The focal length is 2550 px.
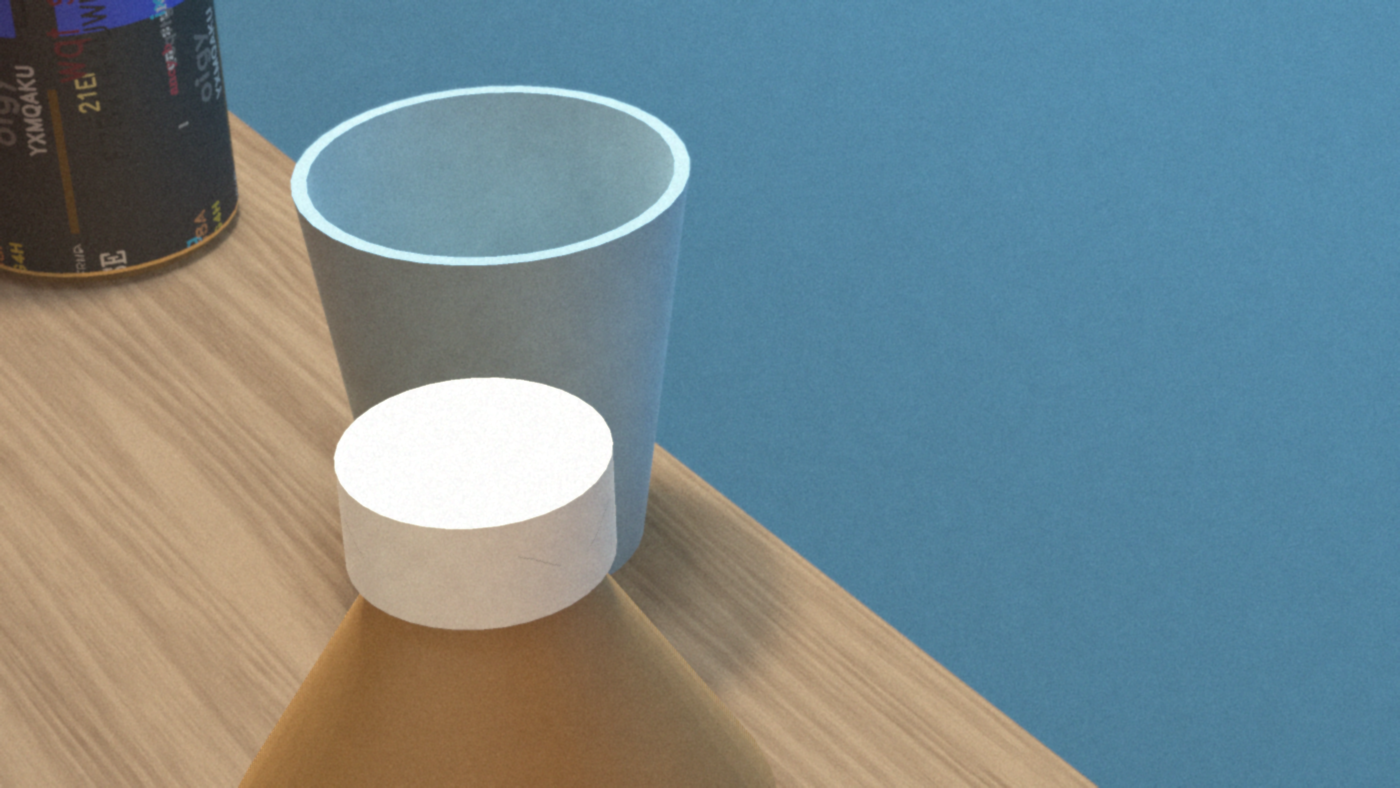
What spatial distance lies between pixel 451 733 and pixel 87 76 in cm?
39.3

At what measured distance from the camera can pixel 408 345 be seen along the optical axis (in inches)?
19.64

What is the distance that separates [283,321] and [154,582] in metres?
0.11

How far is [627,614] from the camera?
28.8 centimetres

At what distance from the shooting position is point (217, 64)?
664 millimetres

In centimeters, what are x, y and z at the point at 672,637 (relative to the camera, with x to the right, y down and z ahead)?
(-0.6, 5.0, 52.8)

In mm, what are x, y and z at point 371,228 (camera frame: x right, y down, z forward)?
(-70, -35, 545)

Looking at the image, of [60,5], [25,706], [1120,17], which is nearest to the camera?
[25,706]

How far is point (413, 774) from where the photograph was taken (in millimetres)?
276

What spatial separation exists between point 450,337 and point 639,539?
8.2 centimetres

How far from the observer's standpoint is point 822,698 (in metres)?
0.51

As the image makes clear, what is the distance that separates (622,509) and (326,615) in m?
0.07

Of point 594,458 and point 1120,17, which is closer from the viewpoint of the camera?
point 594,458

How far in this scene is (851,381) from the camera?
0.99 m

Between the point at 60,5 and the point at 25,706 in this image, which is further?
the point at 60,5

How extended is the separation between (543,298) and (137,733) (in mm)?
119

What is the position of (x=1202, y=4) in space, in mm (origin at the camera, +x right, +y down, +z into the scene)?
(150, -116, 763)

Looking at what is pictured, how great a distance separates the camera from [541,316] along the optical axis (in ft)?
1.62

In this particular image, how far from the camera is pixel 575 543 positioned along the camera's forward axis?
0.888ft

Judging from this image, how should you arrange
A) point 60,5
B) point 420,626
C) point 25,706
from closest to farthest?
1. point 420,626
2. point 25,706
3. point 60,5

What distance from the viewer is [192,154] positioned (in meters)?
0.66

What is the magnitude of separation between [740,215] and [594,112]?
48.1 centimetres

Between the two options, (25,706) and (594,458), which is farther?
(25,706)
